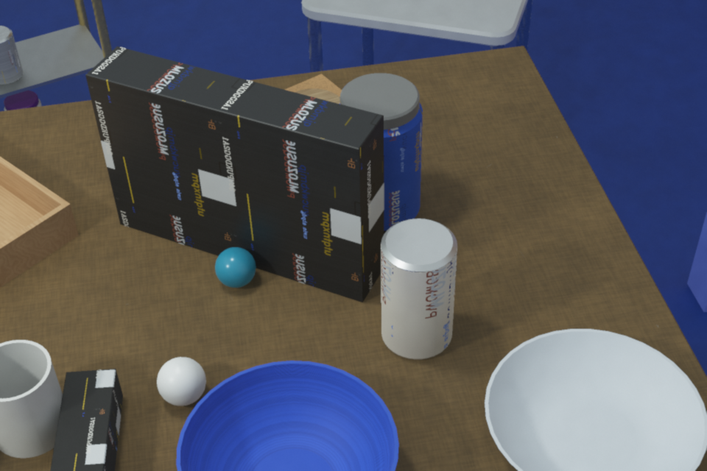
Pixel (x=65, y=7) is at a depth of 305.1cm.
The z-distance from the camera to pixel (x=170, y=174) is 103.7cm.
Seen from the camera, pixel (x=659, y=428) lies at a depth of 91.0cm.
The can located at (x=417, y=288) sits 91.3cm from the camera.
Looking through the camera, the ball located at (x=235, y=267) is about 102.8cm away.
